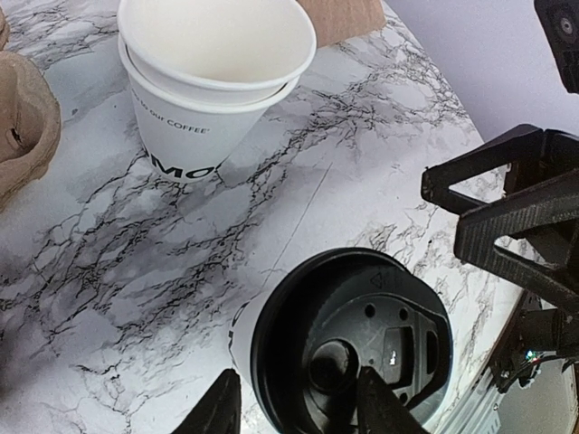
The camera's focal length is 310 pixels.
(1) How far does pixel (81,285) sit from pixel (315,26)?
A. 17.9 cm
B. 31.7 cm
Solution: B. 31.7 cm
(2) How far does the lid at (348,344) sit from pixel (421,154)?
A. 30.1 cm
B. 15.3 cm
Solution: A. 30.1 cm
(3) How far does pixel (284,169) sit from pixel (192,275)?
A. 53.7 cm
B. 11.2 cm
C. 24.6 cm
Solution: B. 11.2 cm
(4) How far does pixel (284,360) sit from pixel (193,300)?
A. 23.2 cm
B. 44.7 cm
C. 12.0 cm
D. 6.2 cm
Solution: C. 12.0 cm
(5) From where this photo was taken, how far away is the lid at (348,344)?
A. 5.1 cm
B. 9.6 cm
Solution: B. 9.6 cm
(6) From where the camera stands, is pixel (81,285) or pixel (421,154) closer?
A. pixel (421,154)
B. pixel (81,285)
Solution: B. pixel (81,285)
